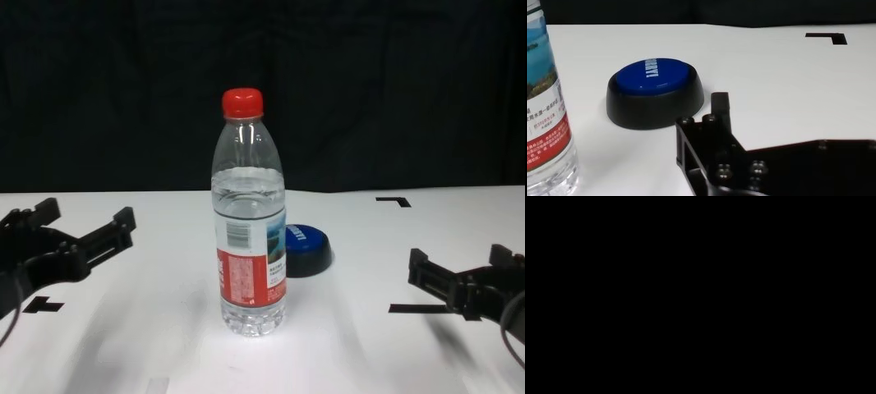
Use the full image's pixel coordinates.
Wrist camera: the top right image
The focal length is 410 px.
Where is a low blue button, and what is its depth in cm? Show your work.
Position in the image: (655, 90)
Endpoints: (606, 94), (703, 94)
Span in the image = 703 − 606 = 97 px
Real span ≈ 8.4 cm
Distance = focal length × real span / span in the image = 410 × 8.4 / 97 = 35.5 cm
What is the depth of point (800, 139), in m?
0.309
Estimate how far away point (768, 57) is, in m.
0.467
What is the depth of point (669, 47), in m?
0.523
